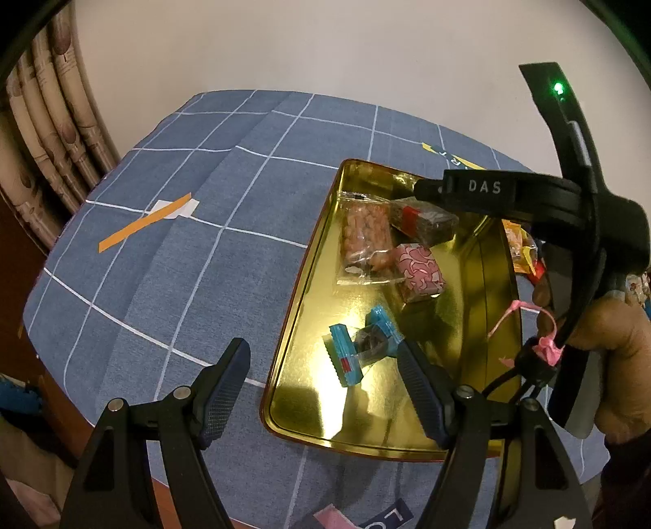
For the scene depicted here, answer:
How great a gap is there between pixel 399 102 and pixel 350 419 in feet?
1.667

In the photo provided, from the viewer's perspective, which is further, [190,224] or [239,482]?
[190,224]

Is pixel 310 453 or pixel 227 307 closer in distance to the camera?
pixel 310 453

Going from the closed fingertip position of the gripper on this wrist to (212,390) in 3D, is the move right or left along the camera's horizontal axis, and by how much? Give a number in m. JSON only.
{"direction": "left", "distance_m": 0.038}

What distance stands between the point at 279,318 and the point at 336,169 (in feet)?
0.646

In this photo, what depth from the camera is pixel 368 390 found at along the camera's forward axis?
0.173 metres

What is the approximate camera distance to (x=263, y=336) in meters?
0.188

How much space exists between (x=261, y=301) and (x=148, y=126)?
2.414 feet

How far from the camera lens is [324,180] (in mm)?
278

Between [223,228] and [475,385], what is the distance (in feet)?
0.915

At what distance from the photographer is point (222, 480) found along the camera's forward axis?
5.08 inches

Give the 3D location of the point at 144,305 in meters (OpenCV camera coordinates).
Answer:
(-0.163, 0.026, 0.183)

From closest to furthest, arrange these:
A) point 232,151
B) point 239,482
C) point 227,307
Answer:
point 239,482, point 227,307, point 232,151

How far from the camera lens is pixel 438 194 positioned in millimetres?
165

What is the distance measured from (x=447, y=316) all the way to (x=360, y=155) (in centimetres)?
23.4

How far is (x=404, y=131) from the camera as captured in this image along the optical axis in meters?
0.360

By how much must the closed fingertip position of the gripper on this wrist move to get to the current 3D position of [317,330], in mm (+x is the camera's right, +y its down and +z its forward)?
(-5, 7, 62)

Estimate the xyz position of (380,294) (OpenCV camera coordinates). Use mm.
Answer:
(49, 15, 213)

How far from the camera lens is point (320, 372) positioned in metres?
0.177

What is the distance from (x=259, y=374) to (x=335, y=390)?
0.187 feet

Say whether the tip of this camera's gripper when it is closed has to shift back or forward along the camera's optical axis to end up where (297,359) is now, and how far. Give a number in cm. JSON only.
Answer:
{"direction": "forward", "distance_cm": 5.0}

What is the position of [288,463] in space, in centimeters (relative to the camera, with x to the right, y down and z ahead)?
(-2.6, 13.5, 14.3)

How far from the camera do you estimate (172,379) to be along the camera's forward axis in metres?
0.162

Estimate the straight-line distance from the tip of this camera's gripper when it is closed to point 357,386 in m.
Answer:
0.069

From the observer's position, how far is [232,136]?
1.041ft

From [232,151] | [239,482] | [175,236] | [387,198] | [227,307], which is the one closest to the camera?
[239,482]

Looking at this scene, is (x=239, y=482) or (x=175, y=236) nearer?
(x=239, y=482)
